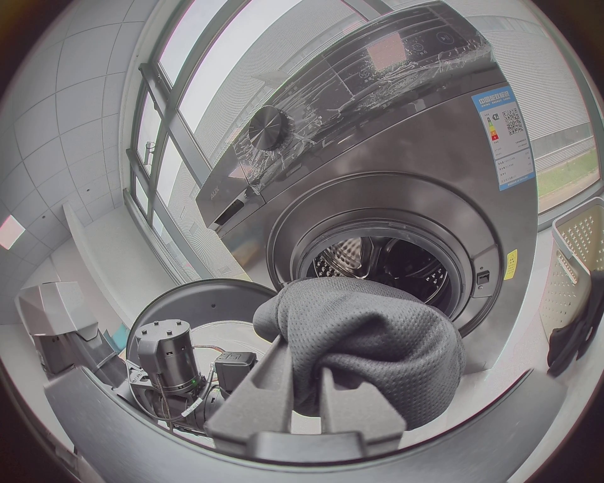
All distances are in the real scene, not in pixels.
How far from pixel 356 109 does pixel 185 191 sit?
193.0 centimetres

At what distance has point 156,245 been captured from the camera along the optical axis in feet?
8.59

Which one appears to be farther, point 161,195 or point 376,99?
point 161,195

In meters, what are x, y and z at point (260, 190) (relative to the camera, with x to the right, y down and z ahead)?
(-0.066, -0.081, 0.250)

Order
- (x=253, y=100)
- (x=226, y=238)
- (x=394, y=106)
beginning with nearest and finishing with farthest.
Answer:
(x=394, y=106)
(x=226, y=238)
(x=253, y=100)

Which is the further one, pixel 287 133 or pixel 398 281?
pixel 398 281

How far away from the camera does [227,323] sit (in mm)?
294

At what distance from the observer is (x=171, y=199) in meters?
1.75

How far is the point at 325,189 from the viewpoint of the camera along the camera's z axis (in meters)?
0.21

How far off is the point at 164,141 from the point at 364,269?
2171 millimetres

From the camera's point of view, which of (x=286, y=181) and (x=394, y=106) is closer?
(x=394, y=106)

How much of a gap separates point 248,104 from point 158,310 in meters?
1.11

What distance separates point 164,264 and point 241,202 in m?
3.65

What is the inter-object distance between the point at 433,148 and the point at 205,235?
2.05 m

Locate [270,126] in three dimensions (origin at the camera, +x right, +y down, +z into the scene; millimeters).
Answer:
(-41, -149, 184)

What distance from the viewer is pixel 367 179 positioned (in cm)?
18.3

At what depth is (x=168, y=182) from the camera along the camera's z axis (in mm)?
1598

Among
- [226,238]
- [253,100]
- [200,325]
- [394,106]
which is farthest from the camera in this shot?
[253,100]

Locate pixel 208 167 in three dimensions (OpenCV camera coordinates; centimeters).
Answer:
(-75.8, -59.6, 114.8)

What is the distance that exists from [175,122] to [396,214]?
1762 millimetres

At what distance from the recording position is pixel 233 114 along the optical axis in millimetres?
860

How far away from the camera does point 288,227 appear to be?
27.9cm

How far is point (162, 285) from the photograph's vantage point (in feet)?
8.57
